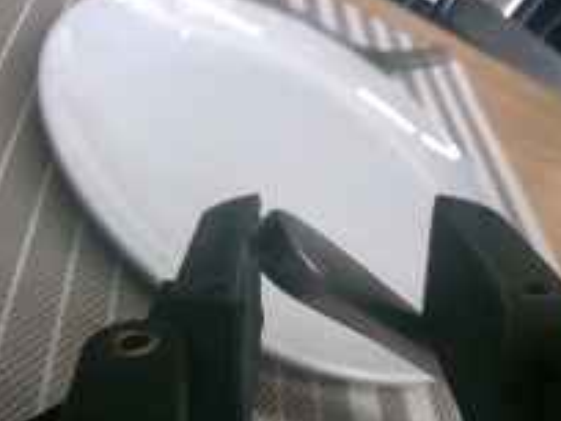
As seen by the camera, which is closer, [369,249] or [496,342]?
[496,342]

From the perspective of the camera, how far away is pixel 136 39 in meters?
0.242

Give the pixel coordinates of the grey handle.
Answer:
[323,271]

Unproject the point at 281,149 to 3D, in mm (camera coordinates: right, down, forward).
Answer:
(1, -25, 252)

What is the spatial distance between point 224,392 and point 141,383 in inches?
0.62

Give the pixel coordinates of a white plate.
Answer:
[259, 105]

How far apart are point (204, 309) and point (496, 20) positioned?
1.402m

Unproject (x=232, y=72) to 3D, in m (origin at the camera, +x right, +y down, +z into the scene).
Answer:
(-0.021, -0.062, 0.271)

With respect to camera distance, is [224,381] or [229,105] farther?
[229,105]

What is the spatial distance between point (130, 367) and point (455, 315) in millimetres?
50

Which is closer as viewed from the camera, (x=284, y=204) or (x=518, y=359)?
(x=518, y=359)

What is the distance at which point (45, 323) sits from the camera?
15.2 centimetres

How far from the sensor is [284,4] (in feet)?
1.193

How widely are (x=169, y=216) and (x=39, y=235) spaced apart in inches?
1.58

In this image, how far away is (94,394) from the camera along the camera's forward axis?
61 mm

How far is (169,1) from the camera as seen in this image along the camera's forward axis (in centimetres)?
26.2

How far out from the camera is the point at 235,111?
10.00 inches

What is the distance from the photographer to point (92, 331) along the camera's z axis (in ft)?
0.516

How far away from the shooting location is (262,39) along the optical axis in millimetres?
295
